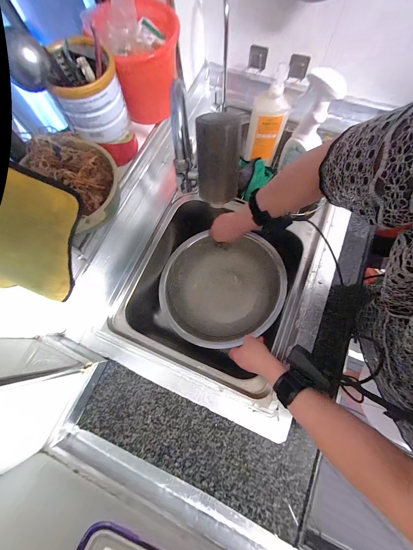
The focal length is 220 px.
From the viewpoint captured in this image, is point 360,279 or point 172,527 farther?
point 360,279

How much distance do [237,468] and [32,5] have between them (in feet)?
4.625

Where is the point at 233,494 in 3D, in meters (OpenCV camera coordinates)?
(0.048, 0.385, 0.385)

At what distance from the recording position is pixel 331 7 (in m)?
0.435

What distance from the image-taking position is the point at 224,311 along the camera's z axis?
61.7cm

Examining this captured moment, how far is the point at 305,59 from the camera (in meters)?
0.522

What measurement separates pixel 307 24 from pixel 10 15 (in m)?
0.827

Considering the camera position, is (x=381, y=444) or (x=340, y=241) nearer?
(x=381, y=444)

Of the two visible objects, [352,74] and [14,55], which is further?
[352,74]

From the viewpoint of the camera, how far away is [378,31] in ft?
1.448

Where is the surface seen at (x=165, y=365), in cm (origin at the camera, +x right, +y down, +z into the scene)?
(-8.5, 18.8, 45.3)

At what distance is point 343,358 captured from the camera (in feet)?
1.447

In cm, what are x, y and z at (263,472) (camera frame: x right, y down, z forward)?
(10.2, 35.4, 39.4)

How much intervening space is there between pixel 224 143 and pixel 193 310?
42.4cm

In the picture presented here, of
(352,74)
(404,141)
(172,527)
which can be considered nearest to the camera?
(404,141)

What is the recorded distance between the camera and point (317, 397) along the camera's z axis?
33.6 cm

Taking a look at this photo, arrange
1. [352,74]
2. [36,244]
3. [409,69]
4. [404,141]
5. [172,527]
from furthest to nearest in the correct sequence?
[352,74], [409,69], [172,527], [36,244], [404,141]

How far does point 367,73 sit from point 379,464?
746mm

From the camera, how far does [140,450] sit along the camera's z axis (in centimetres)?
40.6

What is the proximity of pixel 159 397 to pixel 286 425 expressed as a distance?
0.814 ft

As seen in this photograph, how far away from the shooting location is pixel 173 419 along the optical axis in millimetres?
424

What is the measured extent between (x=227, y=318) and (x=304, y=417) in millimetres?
311

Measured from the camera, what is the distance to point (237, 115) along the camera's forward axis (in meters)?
0.637
